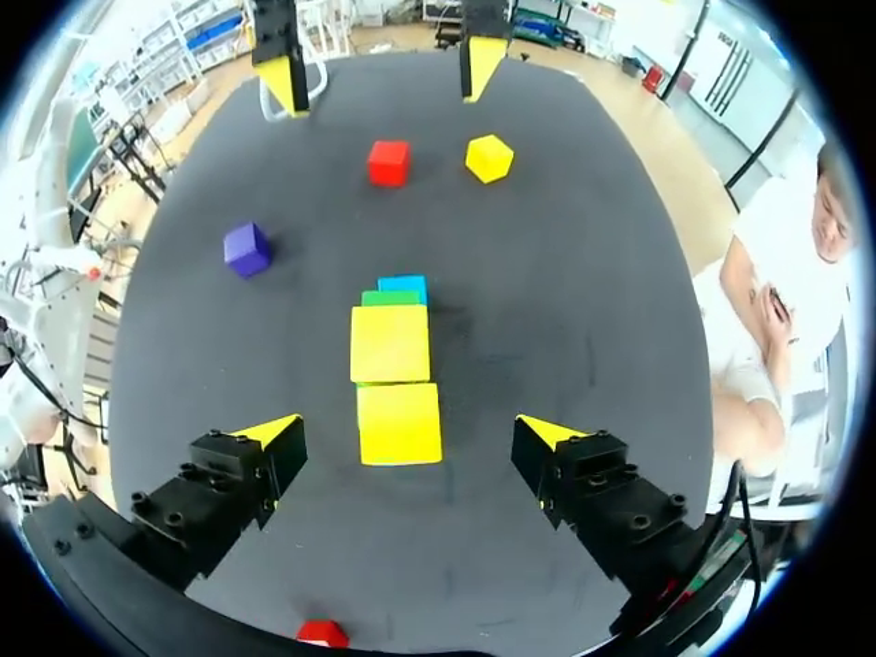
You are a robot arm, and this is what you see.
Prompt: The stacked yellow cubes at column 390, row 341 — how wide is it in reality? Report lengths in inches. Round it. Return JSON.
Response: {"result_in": 1}

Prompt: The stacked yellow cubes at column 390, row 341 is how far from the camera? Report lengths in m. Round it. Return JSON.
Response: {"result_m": 0.11}

